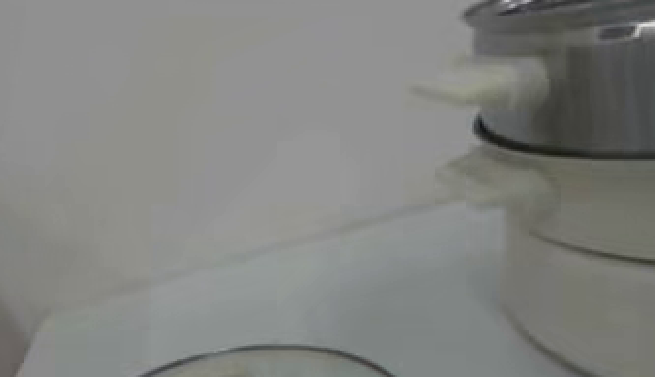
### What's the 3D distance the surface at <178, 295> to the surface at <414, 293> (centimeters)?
24.4 cm

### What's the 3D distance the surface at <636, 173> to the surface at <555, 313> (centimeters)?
11.4 cm

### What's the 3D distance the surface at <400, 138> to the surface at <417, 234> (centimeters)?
10.7 cm

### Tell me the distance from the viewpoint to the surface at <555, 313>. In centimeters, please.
41.7 cm

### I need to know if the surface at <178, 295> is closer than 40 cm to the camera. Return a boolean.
false

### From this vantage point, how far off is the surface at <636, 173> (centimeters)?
33.9 cm

